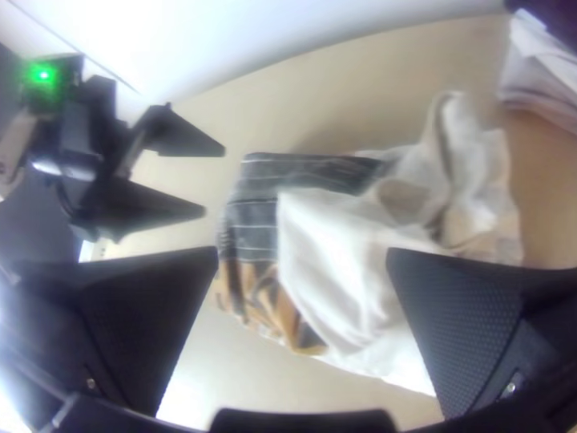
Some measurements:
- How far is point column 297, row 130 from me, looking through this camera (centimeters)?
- 36.4 cm.
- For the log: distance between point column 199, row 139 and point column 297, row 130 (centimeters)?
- 16.1 cm.
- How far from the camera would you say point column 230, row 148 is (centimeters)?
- 44.4 cm.
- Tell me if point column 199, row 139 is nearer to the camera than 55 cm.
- Yes.
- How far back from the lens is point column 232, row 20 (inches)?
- 22.5 in.
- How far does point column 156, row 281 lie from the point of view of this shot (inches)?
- 2.7 in.
